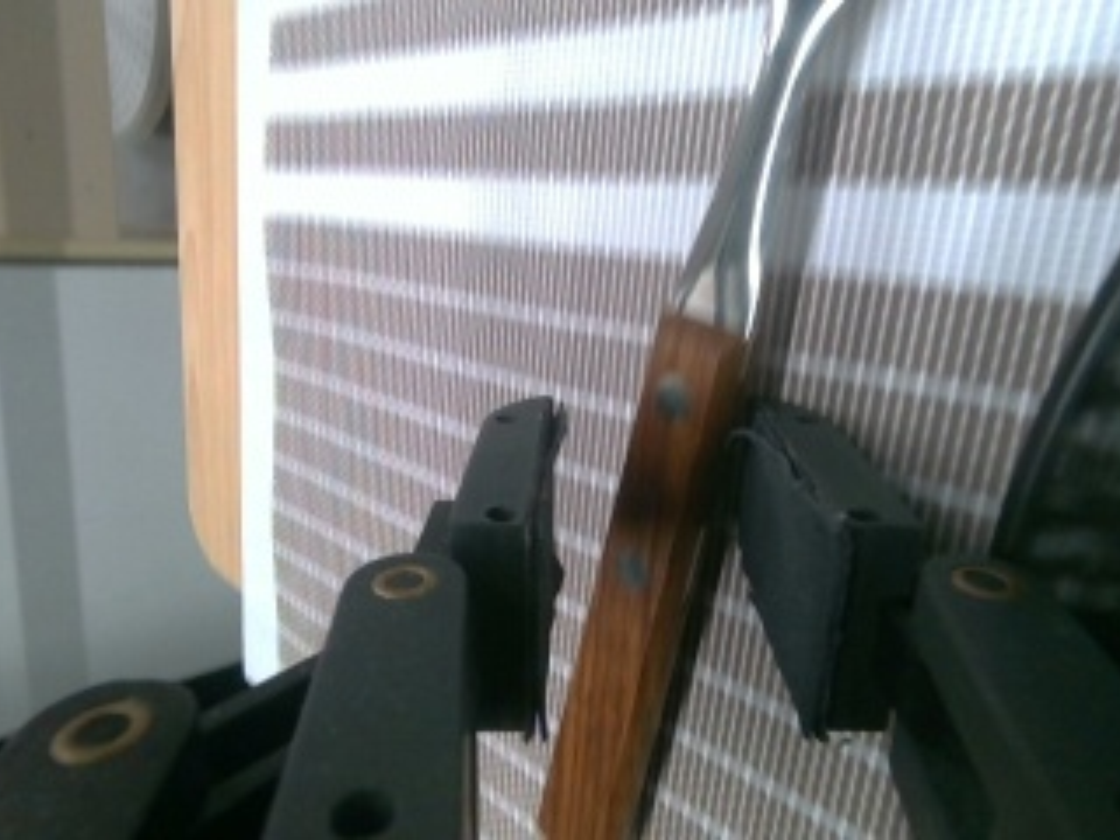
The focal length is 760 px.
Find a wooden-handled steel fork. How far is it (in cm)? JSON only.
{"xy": [656, 565], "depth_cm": 9.7}
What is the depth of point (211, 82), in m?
0.240
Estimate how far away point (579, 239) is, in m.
0.124
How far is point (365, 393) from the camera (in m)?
0.173
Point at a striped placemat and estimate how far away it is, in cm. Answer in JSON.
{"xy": [411, 264], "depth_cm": 15.5}
